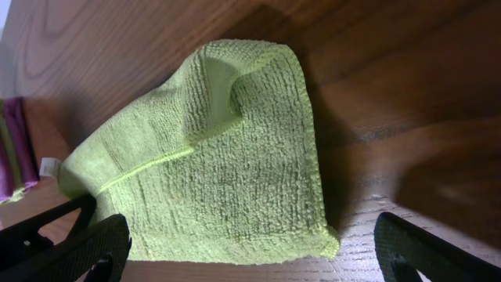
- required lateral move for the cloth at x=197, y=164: Left
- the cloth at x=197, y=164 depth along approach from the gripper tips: 5.5 cm
